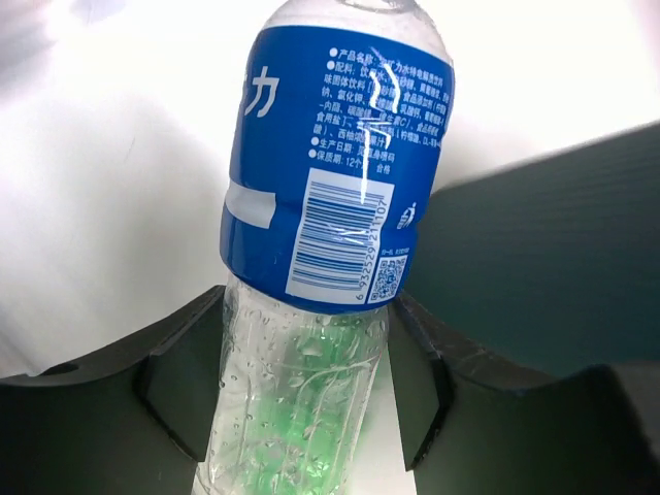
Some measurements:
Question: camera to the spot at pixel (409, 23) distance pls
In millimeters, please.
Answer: roughly 97 millimeters

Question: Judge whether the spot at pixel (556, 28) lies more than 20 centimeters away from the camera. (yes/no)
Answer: yes

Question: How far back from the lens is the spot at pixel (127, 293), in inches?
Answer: roughly 10.5 inches

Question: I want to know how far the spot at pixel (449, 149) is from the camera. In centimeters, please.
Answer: roughly 34.1 centimeters

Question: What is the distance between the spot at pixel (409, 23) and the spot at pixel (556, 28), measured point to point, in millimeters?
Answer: roughly 371 millimeters

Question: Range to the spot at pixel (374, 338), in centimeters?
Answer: roughly 11.9 centimeters

